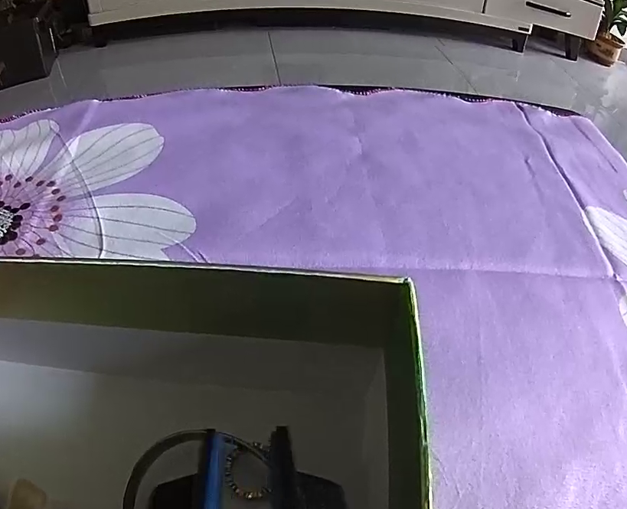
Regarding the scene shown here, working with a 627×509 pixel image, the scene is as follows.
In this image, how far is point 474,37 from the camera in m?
1.744

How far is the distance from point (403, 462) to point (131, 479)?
10.4cm

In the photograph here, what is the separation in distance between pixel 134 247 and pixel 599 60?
7.974ft

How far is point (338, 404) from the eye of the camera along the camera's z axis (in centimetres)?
17.9

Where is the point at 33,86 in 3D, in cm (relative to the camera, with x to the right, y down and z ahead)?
(-91.3, -60.7, 132.4)

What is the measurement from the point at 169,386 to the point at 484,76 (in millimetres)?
1639

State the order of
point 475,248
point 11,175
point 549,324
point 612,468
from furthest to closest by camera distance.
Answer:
point 11,175, point 475,248, point 549,324, point 612,468

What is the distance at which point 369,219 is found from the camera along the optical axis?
10.38 inches

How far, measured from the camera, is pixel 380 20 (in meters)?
1.630

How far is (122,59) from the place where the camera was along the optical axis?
1.426 meters

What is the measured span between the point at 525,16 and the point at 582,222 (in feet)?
5.805

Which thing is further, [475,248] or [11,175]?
[11,175]

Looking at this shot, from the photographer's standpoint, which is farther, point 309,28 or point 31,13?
point 309,28

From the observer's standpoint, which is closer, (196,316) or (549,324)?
(196,316)

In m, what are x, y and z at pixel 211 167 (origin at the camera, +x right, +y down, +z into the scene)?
(-0.062, -0.056, 0.288)

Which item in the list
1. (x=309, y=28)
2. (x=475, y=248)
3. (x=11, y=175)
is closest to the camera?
(x=475, y=248)

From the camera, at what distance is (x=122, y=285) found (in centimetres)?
14.0

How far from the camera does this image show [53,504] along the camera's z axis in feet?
0.462

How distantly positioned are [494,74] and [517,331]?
1591 mm

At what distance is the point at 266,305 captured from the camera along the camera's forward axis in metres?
0.144

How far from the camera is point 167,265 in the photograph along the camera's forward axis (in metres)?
0.133

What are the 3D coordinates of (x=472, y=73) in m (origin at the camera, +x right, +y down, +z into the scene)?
(0.565, -0.639, 1.503)

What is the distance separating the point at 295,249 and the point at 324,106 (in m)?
0.154
